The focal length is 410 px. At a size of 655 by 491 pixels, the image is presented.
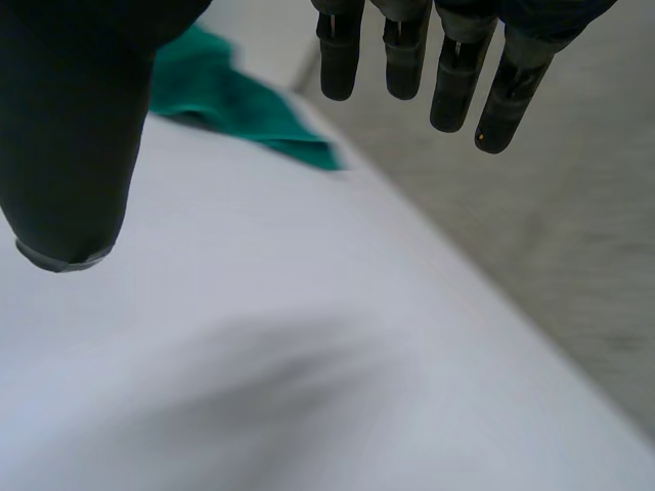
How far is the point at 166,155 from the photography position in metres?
0.41

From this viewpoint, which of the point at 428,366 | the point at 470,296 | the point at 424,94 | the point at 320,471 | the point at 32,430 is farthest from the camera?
the point at 424,94

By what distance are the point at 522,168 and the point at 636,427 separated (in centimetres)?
37.3

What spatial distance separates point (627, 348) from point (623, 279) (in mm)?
88

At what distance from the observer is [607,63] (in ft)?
1.73

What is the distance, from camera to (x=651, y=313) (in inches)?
19.64

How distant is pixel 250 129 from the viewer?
54.1cm

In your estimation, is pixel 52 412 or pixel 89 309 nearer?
pixel 52 412

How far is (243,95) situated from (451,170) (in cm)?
36.2

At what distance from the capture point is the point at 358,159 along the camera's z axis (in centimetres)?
77.5

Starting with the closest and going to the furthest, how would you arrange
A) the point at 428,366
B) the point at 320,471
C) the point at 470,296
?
the point at 320,471 < the point at 428,366 < the point at 470,296

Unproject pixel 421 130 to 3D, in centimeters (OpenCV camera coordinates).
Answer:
(17.4, -20.0, 72.2)

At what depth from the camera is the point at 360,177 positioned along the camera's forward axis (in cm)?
69.1

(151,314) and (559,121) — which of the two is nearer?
(151,314)

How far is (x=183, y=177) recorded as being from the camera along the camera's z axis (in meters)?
0.40

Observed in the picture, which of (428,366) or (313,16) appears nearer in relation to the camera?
(428,366)

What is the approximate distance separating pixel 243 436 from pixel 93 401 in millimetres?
81

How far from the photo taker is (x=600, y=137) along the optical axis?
535mm

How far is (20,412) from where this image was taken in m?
0.18

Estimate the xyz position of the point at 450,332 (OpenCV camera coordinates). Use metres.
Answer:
(0.138, 0.099, 0.437)

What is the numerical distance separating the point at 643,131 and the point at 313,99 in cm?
61.2

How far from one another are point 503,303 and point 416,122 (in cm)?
35.0

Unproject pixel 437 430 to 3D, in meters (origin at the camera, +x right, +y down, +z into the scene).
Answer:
(0.088, 0.146, 0.310)
